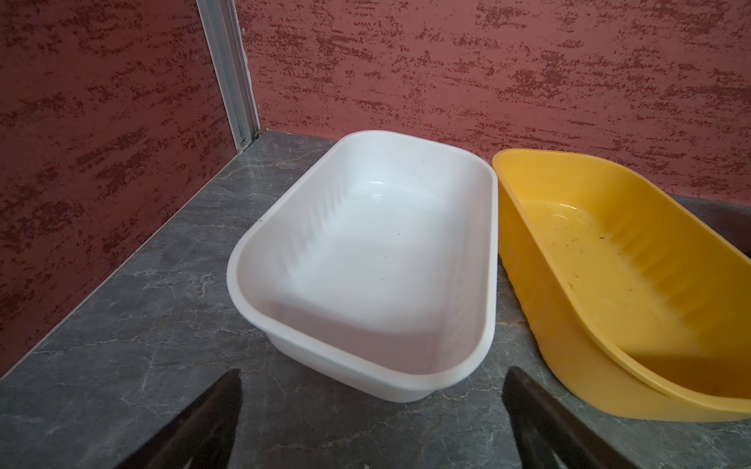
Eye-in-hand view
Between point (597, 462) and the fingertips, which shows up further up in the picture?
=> the fingertips
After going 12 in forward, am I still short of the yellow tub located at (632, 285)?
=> no
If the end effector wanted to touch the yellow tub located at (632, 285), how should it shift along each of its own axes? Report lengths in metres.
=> 0.254 m right, 0.070 m down and 0.143 m forward
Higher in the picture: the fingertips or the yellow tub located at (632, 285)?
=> the yellow tub located at (632, 285)
